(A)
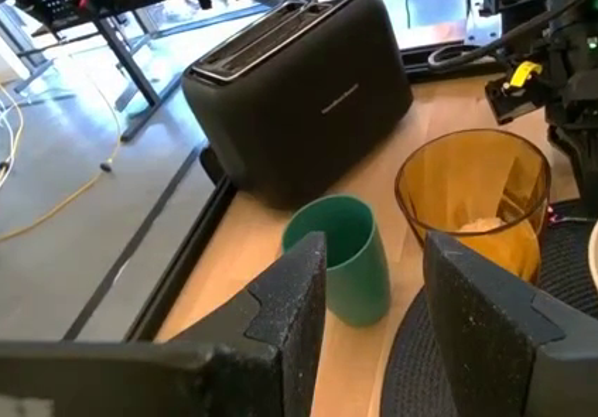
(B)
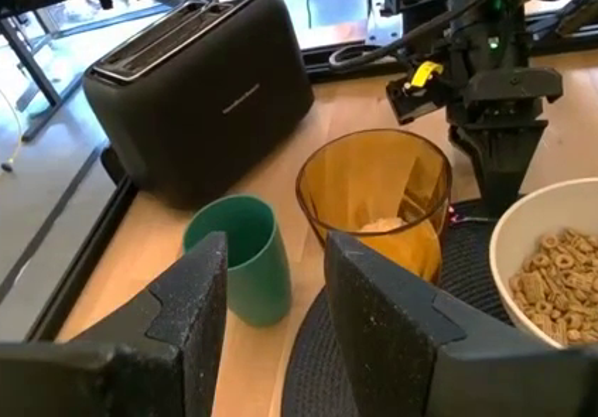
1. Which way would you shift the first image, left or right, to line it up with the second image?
left
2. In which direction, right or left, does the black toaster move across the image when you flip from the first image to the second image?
left
